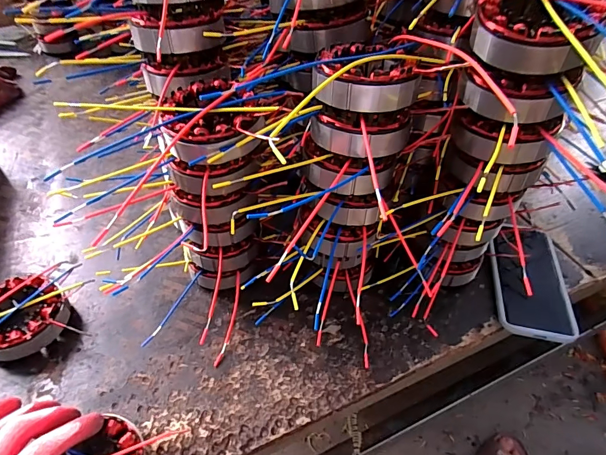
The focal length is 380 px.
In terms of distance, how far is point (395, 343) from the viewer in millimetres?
421

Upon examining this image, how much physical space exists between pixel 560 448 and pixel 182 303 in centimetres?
90.0

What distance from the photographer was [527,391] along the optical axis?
2.952 ft

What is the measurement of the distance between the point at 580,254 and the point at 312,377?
400 mm

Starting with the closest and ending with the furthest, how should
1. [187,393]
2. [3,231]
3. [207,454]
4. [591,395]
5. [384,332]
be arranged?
[207,454]
[187,393]
[384,332]
[3,231]
[591,395]

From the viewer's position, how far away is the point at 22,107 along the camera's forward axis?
724mm

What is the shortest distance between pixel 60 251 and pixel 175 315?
7.82 inches

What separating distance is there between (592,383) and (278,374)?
93.0cm

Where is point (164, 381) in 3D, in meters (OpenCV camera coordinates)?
(-0.140, 0.156, 0.386)

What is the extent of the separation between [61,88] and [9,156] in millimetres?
230

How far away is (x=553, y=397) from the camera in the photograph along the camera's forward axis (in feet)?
2.977

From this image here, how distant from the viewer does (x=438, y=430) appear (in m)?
0.858

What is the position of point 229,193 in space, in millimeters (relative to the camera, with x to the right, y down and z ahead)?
(-68, -32, 358)

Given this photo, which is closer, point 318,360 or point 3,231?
point 318,360

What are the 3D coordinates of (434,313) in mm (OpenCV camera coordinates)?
(155, 102, 449)

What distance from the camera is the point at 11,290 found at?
1.330 ft

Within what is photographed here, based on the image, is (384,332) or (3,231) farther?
(3,231)

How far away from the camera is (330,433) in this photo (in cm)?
85.2

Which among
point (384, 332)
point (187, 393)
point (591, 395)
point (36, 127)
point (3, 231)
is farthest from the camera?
point (591, 395)

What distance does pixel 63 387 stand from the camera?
37.7 cm

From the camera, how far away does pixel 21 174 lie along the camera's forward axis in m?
0.589

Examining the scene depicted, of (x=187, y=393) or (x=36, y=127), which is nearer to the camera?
(x=187, y=393)

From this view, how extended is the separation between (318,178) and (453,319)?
23.9 centimetres
